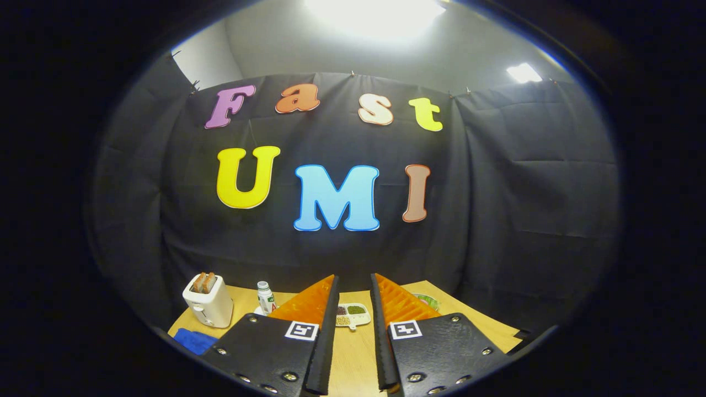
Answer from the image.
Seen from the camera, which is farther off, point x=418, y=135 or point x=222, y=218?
point x=418, y=135
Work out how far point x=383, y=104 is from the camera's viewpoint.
686 mm
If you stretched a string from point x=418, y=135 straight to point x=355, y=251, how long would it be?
655 mm
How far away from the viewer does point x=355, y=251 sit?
704 mm
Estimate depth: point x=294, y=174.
623 mm
